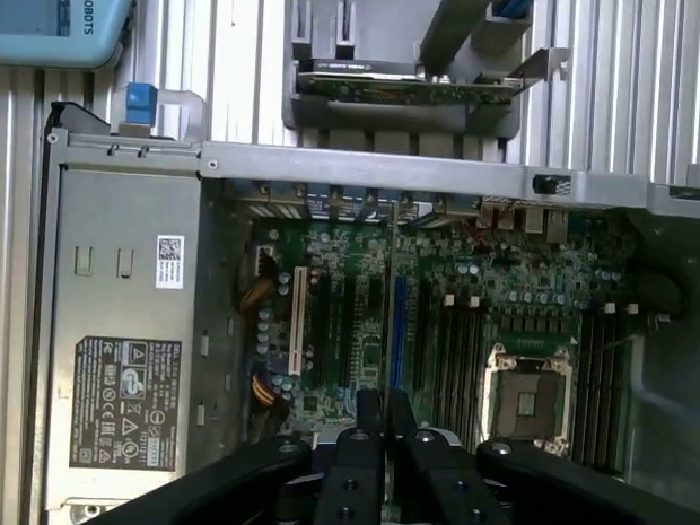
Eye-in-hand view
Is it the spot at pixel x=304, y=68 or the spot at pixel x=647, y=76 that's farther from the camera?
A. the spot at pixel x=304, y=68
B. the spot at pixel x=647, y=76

B

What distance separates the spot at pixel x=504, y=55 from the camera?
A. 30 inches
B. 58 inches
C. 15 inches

C

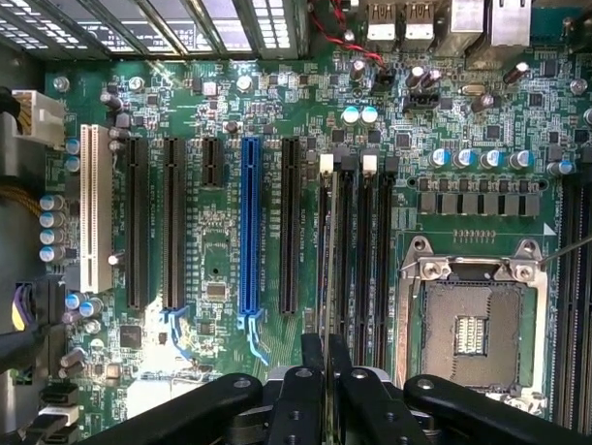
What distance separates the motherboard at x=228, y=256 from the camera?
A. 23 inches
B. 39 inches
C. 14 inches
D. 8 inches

D

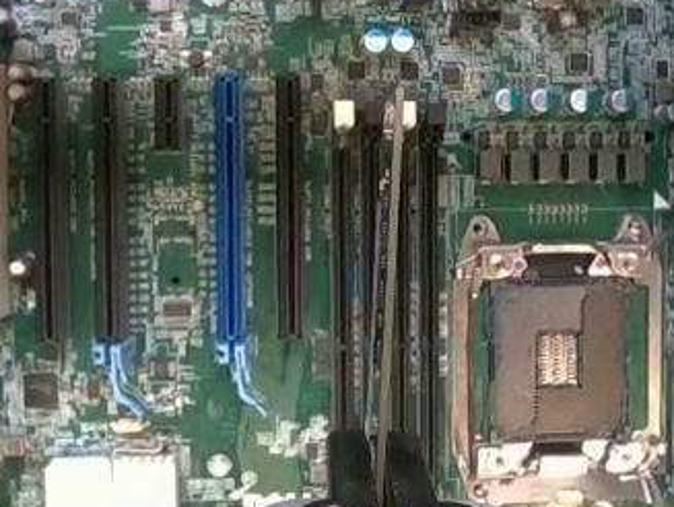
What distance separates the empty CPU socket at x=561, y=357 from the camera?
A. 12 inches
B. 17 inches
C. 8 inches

A

